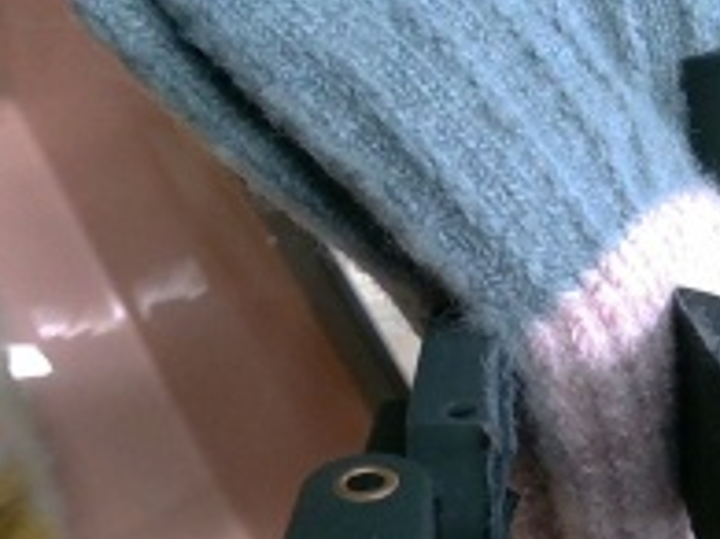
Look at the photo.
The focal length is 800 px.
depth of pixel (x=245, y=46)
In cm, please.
8.9 centimeters
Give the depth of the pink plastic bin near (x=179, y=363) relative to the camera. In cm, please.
23.2 centimeters
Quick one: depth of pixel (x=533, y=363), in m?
0.089 meters
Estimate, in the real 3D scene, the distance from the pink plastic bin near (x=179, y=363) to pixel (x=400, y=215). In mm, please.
155 millimeters
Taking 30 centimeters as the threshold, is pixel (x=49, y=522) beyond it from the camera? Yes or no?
no
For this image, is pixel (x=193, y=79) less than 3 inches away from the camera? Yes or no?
no
